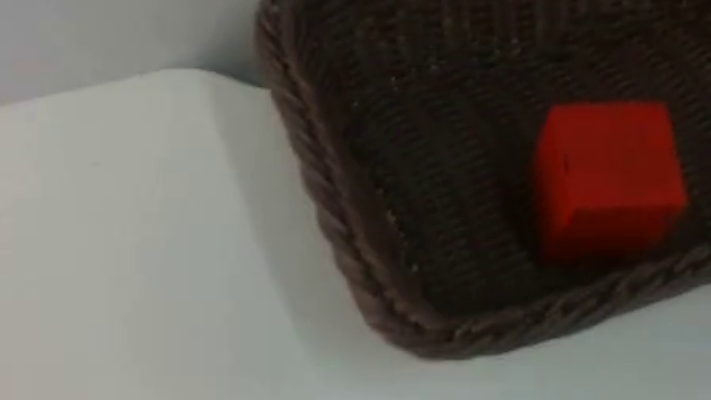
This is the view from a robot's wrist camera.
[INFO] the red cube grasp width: 61 millimeters
